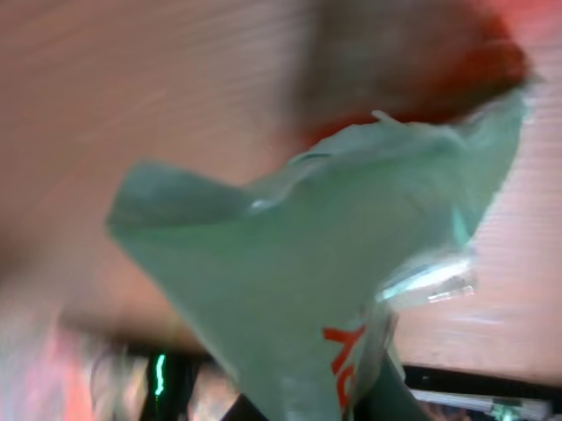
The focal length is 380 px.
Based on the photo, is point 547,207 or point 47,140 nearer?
point 547,207

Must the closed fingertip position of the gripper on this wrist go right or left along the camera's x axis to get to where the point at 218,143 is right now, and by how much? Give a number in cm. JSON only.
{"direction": "left", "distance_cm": 2.9}

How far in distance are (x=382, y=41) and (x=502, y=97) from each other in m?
0.031

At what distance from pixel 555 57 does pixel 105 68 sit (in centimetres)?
11.9

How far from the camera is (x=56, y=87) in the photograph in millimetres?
134

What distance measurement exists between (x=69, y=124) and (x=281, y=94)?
0.093 meters

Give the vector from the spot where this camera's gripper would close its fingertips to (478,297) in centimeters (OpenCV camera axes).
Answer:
(8.7, 0.7, 8.0)

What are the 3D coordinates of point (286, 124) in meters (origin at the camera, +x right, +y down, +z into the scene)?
(0.002, -0.026, 0.115)

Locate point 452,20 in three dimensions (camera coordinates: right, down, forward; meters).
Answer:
(0.035, -0.039, 0.074)

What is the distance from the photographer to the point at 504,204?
11.3 cm

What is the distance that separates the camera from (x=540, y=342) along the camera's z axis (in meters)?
0.200

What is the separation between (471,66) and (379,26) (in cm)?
2.2

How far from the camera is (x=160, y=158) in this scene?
151mm

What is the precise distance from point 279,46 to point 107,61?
2.21 inches

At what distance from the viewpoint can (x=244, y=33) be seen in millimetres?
93

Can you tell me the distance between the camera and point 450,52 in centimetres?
7.9

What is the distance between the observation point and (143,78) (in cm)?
11.8

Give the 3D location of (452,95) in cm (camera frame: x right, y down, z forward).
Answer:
(4.1, -2.8, 8.7)

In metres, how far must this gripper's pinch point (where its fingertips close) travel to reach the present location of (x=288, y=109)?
0.066

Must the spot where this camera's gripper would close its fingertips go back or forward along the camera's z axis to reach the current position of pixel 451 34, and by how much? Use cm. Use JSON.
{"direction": "back", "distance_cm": 1.8}

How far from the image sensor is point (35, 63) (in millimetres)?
127

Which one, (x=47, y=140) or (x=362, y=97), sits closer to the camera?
(x=362, y=97)

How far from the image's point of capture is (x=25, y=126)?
0.532 feet

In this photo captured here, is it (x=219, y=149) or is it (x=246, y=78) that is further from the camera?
(x=219, y=149)

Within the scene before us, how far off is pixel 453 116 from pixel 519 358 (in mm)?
214

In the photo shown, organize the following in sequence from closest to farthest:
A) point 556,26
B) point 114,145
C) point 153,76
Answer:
point 556,26, point 153,76, point 114,145

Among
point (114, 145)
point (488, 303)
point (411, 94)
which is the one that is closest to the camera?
point (411, 94)
